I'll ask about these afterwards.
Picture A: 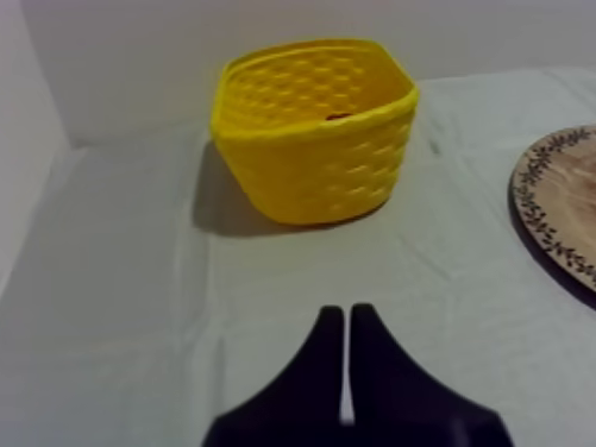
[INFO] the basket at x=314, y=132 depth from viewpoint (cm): 36.9
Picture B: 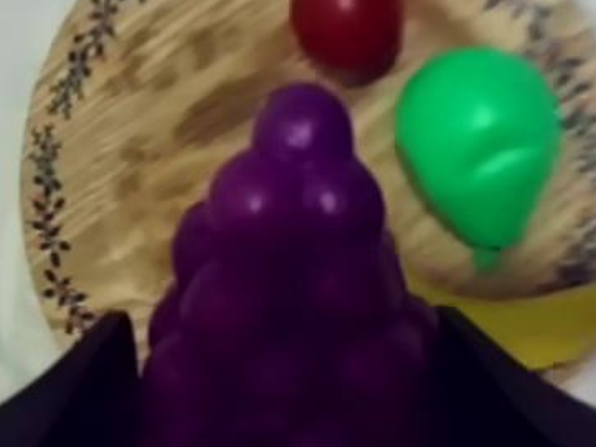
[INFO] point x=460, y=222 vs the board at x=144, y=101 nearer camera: point x=460, y=222
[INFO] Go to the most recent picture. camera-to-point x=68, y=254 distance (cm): 35.0
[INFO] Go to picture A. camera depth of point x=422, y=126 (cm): 56.2
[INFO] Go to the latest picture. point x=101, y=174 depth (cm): 34.3
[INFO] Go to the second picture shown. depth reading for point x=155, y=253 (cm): 34.0
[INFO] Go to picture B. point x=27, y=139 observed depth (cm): 35.0
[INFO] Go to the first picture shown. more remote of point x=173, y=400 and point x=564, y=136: point x=564, y=136
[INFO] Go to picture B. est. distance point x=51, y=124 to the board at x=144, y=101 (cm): 6.0
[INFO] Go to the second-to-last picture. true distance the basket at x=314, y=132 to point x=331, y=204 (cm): 8.1
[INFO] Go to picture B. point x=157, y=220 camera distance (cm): 33.8
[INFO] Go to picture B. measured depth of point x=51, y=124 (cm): 34.6
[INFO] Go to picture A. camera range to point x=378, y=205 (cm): 45.4
